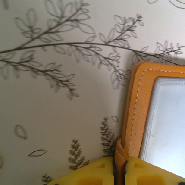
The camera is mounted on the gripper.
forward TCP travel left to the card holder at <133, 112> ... 0.6 centimetres
